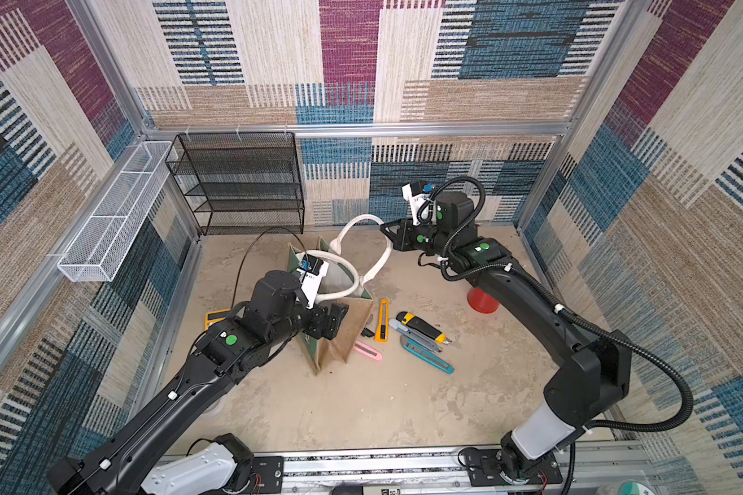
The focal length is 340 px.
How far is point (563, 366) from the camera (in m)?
0.476
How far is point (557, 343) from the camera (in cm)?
47.8
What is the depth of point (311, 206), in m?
1.190
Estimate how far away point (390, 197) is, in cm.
118.5
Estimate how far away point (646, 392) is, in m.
0.765
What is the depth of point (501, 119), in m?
0.964
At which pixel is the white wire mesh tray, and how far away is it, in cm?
(151, 161), 93.7 cm
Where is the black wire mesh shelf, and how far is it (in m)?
(231, 182), 1.114 m
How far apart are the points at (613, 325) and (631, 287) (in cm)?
11.6
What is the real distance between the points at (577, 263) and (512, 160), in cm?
36.4
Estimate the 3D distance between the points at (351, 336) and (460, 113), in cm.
68.0
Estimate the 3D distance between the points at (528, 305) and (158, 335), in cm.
99.8
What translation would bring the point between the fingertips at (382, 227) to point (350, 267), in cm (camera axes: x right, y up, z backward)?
-7.3, -9.4, -1.7
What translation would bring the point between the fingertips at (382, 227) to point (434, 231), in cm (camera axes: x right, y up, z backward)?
9.2, -2.0, 11.8
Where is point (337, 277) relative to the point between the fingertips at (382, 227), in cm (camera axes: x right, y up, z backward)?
-10.5, -12.1, -7.0
